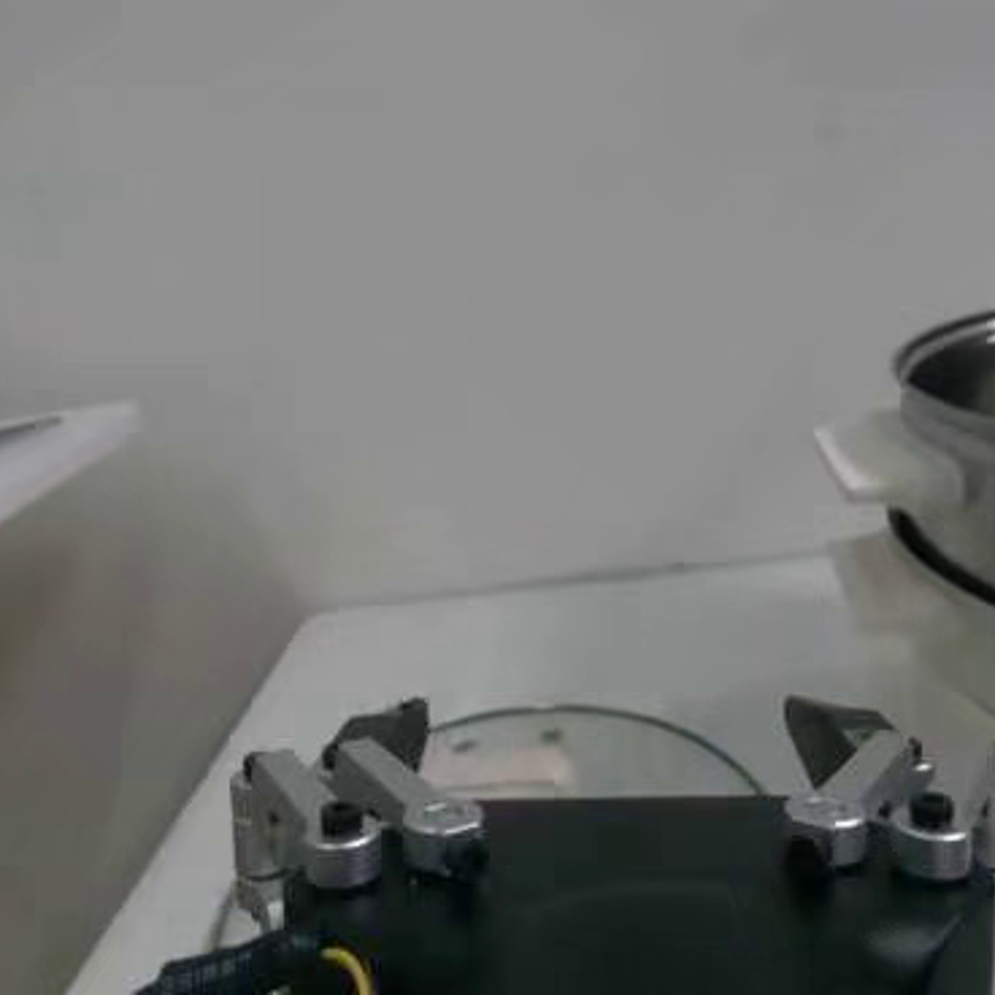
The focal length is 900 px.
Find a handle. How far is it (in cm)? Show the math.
Location: (893, 471)
Opposite edges: (837, 482), (938, 451)
Apparent size = √((938 − 837)² + (482 − 451)²) = 106 px
Actual size ≈ 4.2 cm
Distance = focal length × actual size ÷ apparent size = 900 × 4.2 ÷ 106 = 35.7 cm
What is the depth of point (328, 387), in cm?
70.2
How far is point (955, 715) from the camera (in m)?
0.396
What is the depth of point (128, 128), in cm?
63.3
